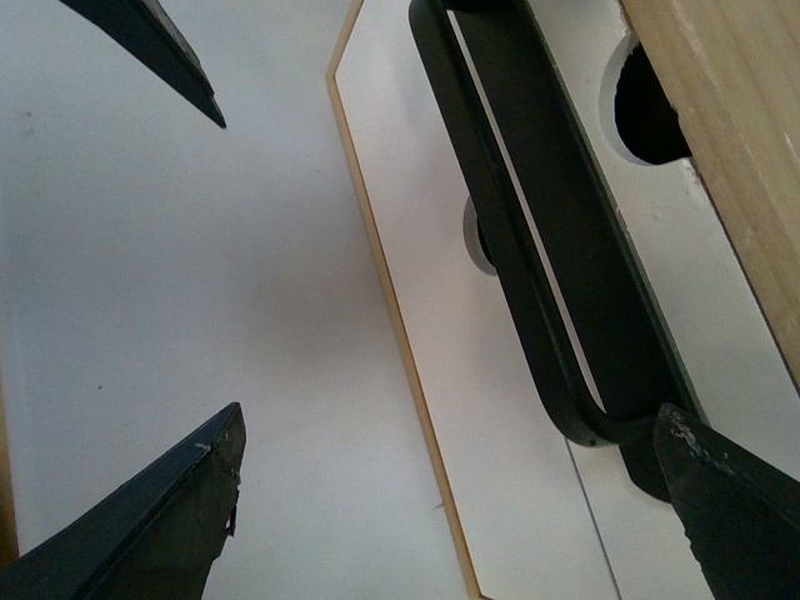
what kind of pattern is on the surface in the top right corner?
light wood grain

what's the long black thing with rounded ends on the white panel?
a handle

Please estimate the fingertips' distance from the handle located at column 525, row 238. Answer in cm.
6.6cm

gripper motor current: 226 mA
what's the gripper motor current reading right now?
the gripper motor current is 226 mA.

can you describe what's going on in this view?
the camera is tilted and looking at a white panel with a long black handle and round holes in it. there's light wood along the right side and a pale surface with a thin tan edge on the left. dark, worn gripper fingers poke in from the edges.

